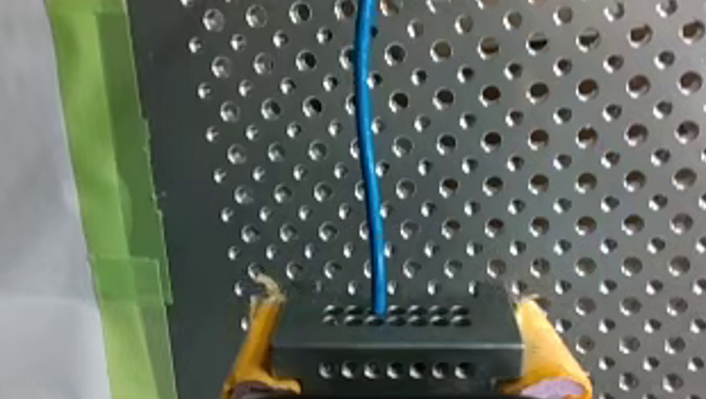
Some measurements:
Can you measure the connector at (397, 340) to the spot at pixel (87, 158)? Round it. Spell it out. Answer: twenty-eight centimetres
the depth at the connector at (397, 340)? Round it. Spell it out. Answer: eleven centimetres
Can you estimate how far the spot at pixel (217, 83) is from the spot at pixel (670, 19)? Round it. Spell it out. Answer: twenty centimetres
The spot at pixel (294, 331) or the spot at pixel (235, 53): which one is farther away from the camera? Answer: the spot at pixel (235, 53)
